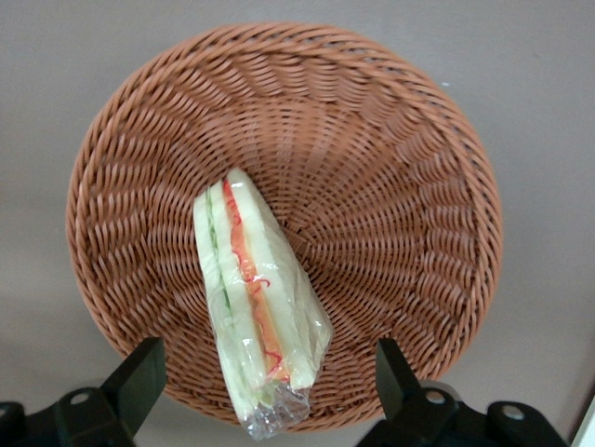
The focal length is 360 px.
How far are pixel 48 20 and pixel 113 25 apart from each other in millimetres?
47

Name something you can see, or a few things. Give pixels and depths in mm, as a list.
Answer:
- basket (390, 167): 259 mm
- sandwich (256, 307): 204 mm

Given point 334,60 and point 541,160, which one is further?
point 541,160

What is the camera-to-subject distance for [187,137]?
10.35 inches

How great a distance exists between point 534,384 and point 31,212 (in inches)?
18.41

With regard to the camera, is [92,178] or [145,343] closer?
[145,343]

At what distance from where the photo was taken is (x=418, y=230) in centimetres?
27.3

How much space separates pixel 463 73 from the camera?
25.2cm

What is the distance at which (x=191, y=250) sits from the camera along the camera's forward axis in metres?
0.28

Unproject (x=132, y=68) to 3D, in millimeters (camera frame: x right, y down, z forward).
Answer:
(-123, -117, 263)

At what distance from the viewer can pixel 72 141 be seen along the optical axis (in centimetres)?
28.2

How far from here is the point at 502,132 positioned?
0.26 meters

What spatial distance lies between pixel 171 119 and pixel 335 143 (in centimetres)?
11.3

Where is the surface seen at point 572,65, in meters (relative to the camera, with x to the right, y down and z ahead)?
(0.187, -0.112, 0.247)

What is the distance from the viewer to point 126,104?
0.701 feet

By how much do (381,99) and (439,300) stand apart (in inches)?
5.90

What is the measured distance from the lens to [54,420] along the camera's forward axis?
0.318 feet

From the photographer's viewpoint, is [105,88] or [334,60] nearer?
[334,60]
